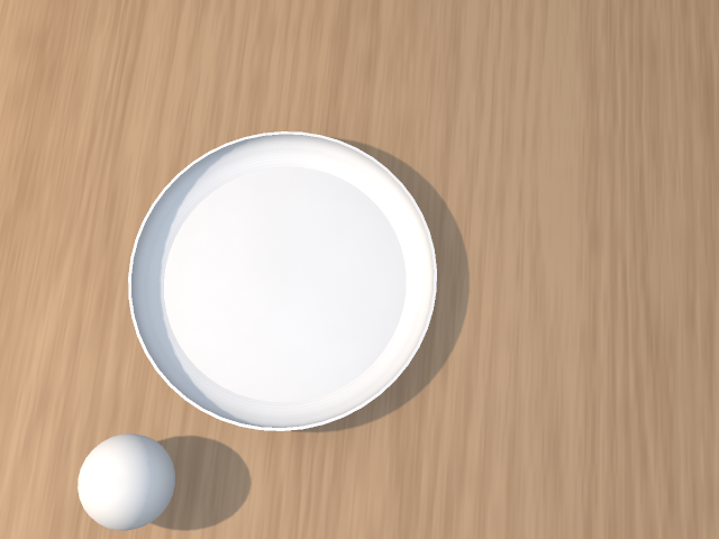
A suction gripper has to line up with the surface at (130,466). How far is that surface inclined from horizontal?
26°
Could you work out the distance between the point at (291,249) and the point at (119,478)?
12.9 centimeters
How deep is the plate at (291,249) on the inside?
1.2 centimeters
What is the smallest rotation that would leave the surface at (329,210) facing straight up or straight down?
0°
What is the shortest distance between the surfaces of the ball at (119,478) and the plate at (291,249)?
2.1 centimeters
